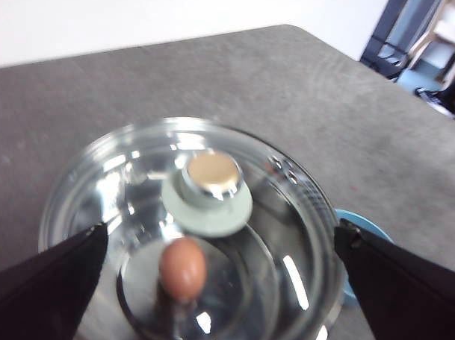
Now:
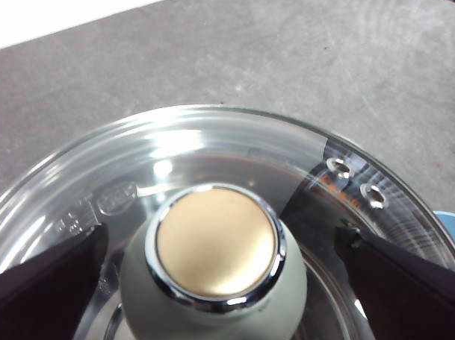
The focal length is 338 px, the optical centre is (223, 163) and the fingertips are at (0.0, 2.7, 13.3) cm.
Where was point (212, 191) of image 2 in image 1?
[212, 155]
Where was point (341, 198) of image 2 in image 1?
[275, 183]
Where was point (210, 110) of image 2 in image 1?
[203, 123]
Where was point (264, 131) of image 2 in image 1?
[235, 141]
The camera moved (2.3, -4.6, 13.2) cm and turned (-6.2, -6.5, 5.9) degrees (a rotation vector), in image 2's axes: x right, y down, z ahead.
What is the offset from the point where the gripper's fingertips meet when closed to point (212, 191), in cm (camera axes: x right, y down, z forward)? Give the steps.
In image 1: (212, 155)
Lens distortion: small
With the camera's turn undone = (212, 155) rotated by (6.2, 6.5, -5.9) degrees = (248, 117)
Disparity in y = 117 - 191 = -74 px
Pixels from centre = 117 - 163 = -46 px
Depth = (focal length × move down - pixels from centre × move ahead) / disparity = (338 × (-4.6) - (-46) × 13.2) / (-74) = (-1554.8 - (-607.2)) / (-74) = -947.6 / (-74) = 12.8 cm
Right of the camera = (x - centre x) × depth / focal length = (212 - 223) × 12.8 / 338 = -0.4 cm
Down from the camera = (y - centre y) × depth / focal length = (191 - 163) × 12.8 / 338 = 1.1 cm
From the fingertips = (right, down, depth) - fingertips = (-0.4, 1.1, 12.8) - (0.0, 2.7, 13.3) = (-0.4, -1.6, -0.5) cm
Between the fingers? maybe
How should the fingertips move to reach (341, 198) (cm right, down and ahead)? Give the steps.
In image 1: (275, 183)
Lens distortion: small
With the camera's turn undone = (275, 183) rotated by (6.2, 6.5, -5.9) degrees = (315, 139)
Disparity in y = 139 - 198 = -59 px
Pixels from centre = 139 - 163 = -24 px
Depth = (focal length × move down - pixels from centre × move ahead) / disparity = (338 × (-4.6) - (-24) × 13.2) / (-59) = (-1554.8 - (-316.8)) / (-59) = -1238 / (-59) = 21.0 cm
Right of the camera = (x - centre x) × depth / focal length = (341 - 223) × 21.0 / 338 = 7.3 cm
Down from the camera = (y - centre y) × depth / focal length = (198 - 163) × 21.0 / 338 = 2.2 cm
From the fingertips = (right, down, depth) - fingertips = (7.3, 2.2, 21.0) - (0.0, 2.7, 13.3) = (7.3, -0.5, 7.7) cm
Between the fingers? no
